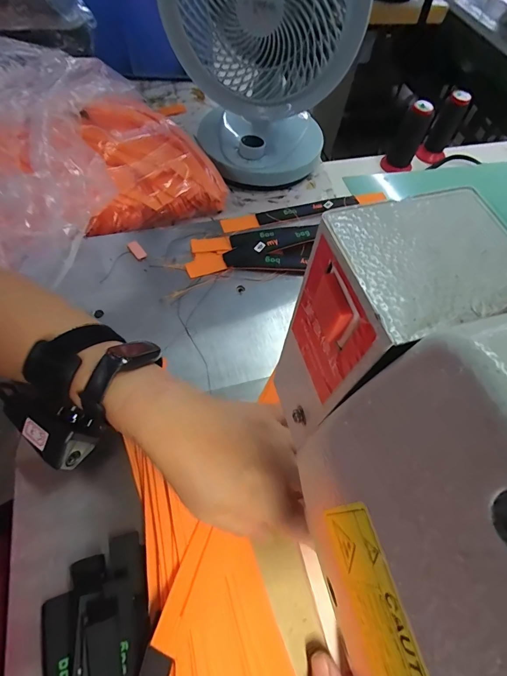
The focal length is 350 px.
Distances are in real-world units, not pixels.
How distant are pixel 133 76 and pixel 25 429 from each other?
66.4cm

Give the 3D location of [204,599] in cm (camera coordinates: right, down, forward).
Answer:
(-3.2, 17.4, 23.4)

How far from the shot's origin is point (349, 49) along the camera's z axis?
14.91 inches

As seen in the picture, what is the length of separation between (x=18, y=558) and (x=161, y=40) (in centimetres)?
74.1

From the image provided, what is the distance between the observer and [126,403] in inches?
9.07

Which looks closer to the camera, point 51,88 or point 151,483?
point 151,483

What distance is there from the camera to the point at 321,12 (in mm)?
371

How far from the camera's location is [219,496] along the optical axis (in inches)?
9.08

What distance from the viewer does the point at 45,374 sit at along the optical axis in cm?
24.5

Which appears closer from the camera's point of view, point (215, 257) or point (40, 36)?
point (215, 257)

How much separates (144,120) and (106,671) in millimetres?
577

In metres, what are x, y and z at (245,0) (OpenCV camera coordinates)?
(-0.008, -0.355, 0.369)

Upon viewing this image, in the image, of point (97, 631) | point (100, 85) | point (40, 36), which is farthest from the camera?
point (40, 36)

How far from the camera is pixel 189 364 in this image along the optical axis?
0.338 m

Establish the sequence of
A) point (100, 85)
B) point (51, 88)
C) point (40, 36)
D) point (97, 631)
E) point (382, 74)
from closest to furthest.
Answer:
point (97, 631), point (51, 88), point (100, 85), point (40, 36), point (382, 74)

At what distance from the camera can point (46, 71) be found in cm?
33.4

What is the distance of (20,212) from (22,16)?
0.990ft

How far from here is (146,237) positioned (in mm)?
405

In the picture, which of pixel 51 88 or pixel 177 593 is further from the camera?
pixel 51 88

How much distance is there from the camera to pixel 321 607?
0.821 ft

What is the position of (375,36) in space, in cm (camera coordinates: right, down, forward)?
(38.6, -95.3, 111.2)

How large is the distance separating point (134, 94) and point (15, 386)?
0.428 meters

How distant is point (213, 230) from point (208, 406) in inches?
9.80
